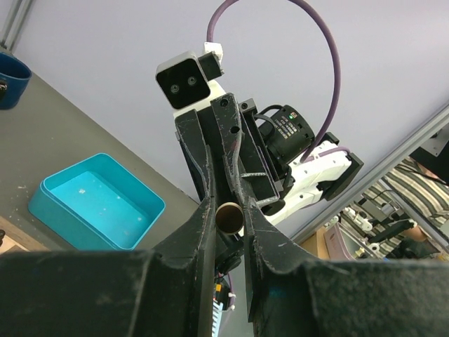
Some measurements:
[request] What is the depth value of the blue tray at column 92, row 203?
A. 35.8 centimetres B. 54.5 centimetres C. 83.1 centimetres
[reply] B
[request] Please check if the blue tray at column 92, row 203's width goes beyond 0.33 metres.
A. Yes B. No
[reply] B
